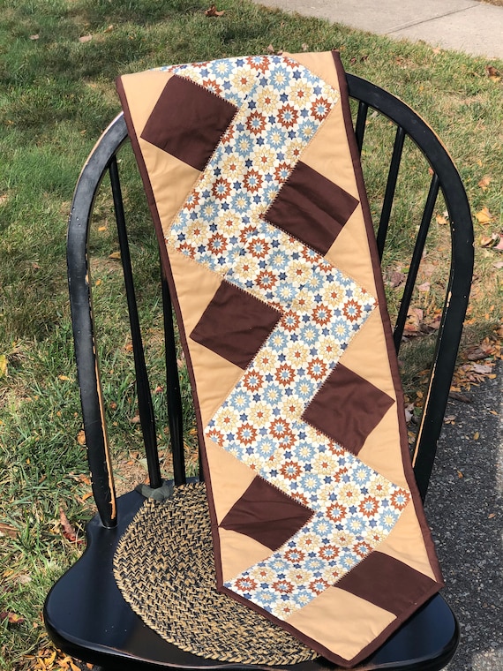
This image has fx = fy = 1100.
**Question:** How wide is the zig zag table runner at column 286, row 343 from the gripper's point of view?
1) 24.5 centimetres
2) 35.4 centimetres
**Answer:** 1

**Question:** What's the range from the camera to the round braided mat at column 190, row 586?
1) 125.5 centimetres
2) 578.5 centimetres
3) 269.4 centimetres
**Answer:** 1

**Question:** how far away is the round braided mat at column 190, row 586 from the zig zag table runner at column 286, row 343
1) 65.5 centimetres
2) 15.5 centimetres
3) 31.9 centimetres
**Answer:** 3

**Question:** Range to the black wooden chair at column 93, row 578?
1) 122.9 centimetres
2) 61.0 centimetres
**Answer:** 1

